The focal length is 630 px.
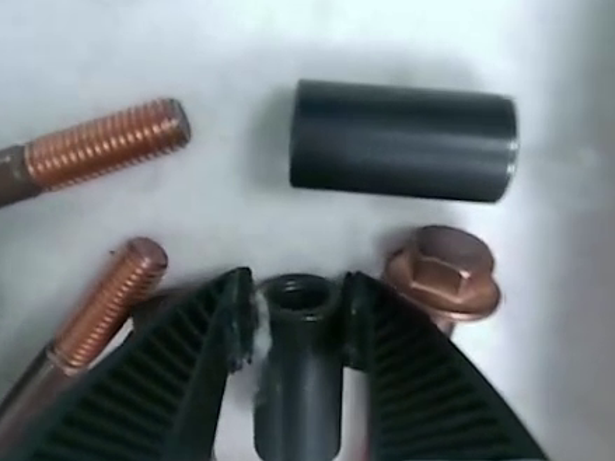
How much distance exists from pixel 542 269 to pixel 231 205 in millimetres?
63

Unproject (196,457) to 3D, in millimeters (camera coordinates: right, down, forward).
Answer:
(-18, 37, 105)

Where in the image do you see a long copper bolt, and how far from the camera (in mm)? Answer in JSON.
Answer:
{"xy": [16, 175], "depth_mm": 113}

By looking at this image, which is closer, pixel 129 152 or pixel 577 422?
pixel 129 152

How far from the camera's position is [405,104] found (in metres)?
0.102

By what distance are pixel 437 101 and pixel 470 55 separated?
1.5 cm

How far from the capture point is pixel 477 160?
0.102m

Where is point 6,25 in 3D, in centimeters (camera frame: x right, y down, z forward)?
(-5.3, -3.6, 11.0)

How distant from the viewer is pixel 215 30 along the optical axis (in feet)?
0.358

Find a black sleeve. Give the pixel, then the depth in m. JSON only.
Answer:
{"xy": [297, 395], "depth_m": 0.128}

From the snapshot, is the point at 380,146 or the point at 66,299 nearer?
the point at 380,146

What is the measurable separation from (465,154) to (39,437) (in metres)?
0.077

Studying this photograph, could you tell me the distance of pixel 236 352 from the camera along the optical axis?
0.124m

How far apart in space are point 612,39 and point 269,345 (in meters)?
0.083

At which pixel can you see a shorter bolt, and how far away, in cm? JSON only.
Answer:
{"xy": [105, 297], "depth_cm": 12.6}

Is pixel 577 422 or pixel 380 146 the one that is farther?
pixel 577 422

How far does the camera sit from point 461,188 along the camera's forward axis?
10.5cm

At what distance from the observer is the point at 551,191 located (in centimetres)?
12.1

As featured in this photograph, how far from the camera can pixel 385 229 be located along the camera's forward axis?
0.413 ft

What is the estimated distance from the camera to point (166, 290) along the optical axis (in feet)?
0.436
